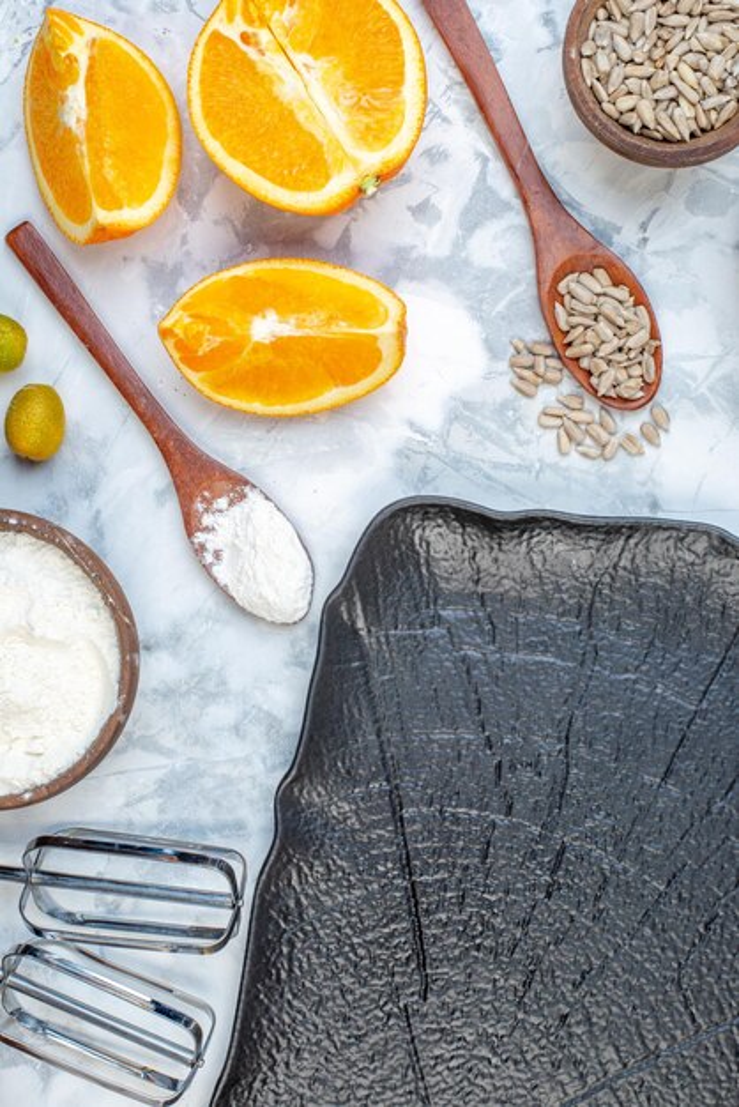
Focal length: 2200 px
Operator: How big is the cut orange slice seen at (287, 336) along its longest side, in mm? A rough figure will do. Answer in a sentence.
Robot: The maximum extent of the cut orange slice seen at (287, 336) is roughly 75 mm.
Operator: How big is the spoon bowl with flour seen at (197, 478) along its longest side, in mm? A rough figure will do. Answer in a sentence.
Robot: The maximum extent of the spoon bowl with flour seen at (197, 478) is roughly 154 mm.
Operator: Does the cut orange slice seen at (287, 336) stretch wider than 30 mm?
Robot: yep
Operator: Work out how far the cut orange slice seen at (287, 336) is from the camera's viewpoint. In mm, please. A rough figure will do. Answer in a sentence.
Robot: Measured from the camera, the cut orange slice seen at (287, 336) is 682 mm away.
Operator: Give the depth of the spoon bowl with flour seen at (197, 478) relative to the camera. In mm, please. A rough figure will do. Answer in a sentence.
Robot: Looking through the camera, the spoon bowl with flour seen at (197, 478) is about 701 mm away.
